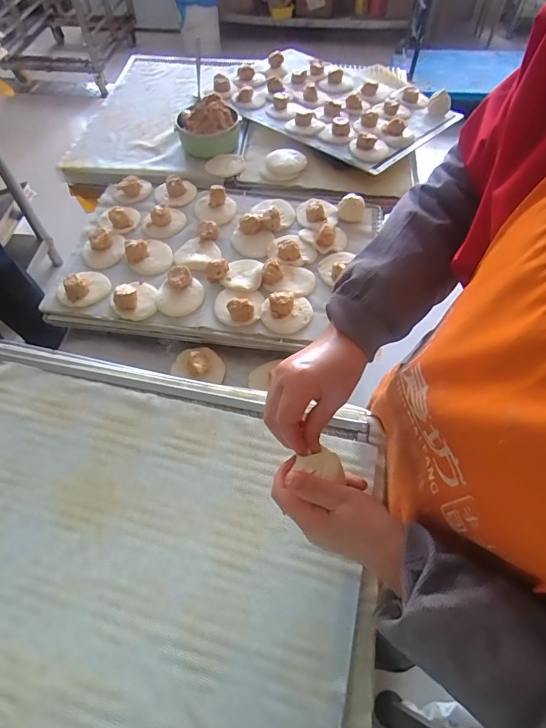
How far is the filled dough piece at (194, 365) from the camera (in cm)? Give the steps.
Edge pixels: (172, 364), (225, 374)
True span: about 9.3 cm
Span in pixels = sqrt((225 - 172)^2 + (374 - 364)^2) = 54 px
Focal length: about 420 px
Distance = focal length * true span / span in pixels = 420 * 9.3 / 54 = 72.3 cm
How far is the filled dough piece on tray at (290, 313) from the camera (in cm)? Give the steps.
Edge pixels: (260, 314), (313, 314)
True span: about 9.1 cm
Span in pixels = 313 - 260 = 53 px
Distance = focal length * true span / span in pixels = 420 * 9.1 / 53 = 72.1 cm
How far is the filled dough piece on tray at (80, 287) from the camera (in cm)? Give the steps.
Edge pixels: (56, 295), (111, 284)
True span: about 10.2 cm
Span in pixels = sqrt((111 - 56)^2 + (295 - 284)^2) = 56 px
Distance = focal length * true span / span in pixels = 420 * 10.2 / 56 = 76.5 cm
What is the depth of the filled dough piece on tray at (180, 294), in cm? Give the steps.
Edge pixels: (180, 265), (180, 317)
True span: about 9.4 cm
Span in pixels = 317 - 265 = 52 px
Distance = focal length * true span / span in pixels = 420 * 9.4 / 52 = 75.9 cm
